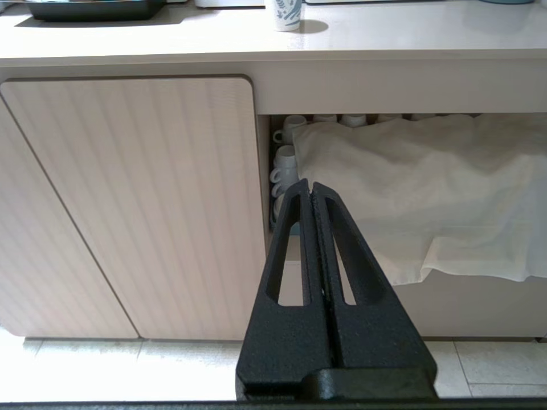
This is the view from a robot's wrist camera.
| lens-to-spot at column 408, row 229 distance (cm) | 86.9 |
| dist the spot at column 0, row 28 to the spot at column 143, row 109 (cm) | 32.7 |
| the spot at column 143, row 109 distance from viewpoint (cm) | 60.1 |
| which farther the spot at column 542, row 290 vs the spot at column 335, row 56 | spot at column 542, row 290 |
